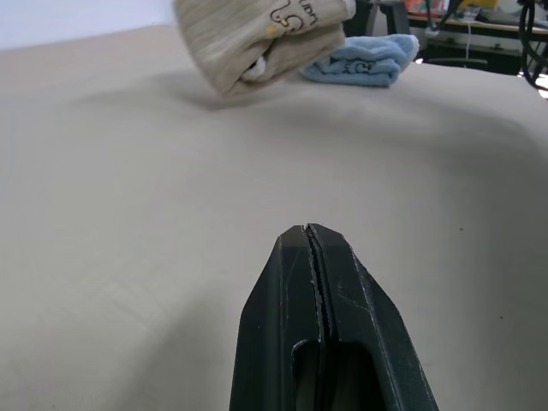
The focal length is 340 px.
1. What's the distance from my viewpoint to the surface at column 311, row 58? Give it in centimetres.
33.7 cm, roughly.
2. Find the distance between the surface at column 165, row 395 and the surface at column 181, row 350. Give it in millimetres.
approx 17 mm
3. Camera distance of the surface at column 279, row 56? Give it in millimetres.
Looks like 325 mm.
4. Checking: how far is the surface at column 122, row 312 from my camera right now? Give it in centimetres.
14.2 cm.
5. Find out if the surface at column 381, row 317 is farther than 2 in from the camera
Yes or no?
Yes
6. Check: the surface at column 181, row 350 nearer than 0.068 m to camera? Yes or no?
No
